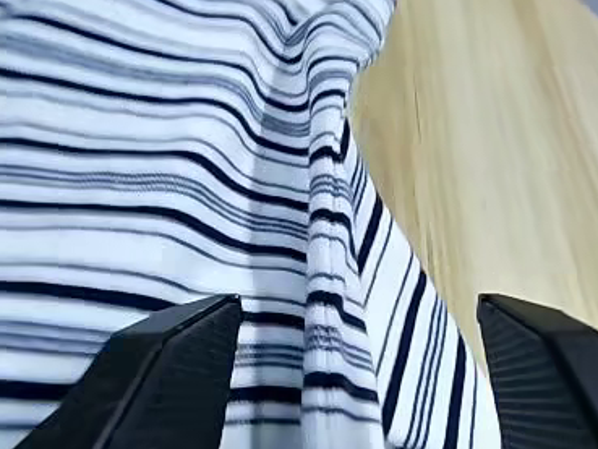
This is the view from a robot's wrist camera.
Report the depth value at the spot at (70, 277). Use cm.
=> 11.6 cm, roughly.
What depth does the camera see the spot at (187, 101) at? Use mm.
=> Looks like 165 mm.
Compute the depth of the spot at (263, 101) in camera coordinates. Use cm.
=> Looks like 18.4 cm.
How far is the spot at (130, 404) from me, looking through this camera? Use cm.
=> Maybe 6.3 cm.
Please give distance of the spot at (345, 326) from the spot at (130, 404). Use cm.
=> The distance is about 7.7 cm.
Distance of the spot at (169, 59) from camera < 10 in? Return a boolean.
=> True
